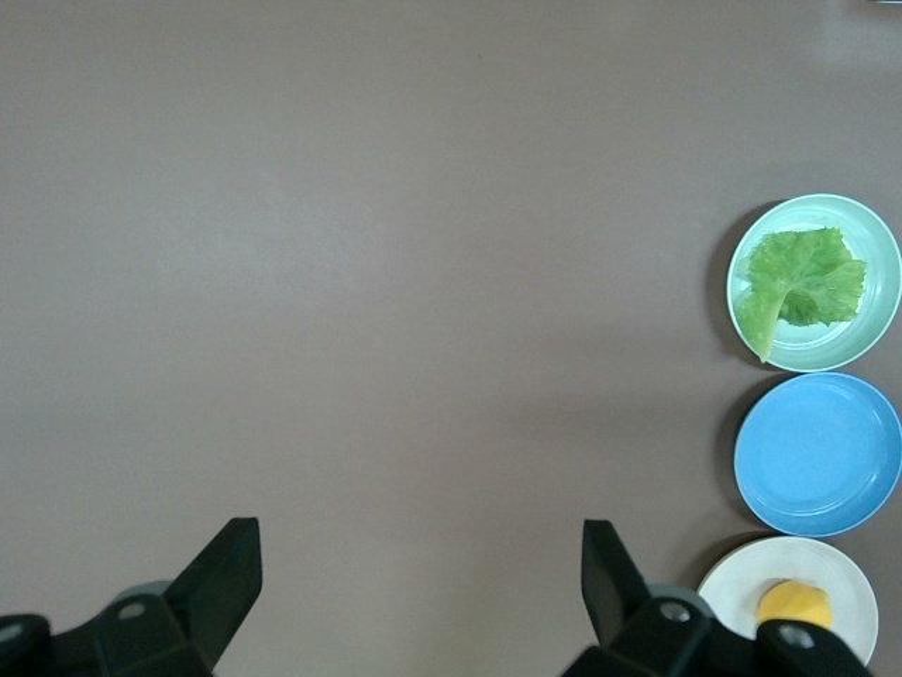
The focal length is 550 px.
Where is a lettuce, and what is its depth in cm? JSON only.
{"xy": [804, 279], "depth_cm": 61.1}
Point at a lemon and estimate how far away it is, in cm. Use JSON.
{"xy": [792, 604], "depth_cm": 62.4}
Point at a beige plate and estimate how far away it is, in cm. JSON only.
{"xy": [733, 587], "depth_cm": 65.2}
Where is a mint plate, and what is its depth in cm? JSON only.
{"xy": [851, 342], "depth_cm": 62.3}
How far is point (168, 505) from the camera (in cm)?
65.2
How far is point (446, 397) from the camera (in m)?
0.641
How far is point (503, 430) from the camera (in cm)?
64.5
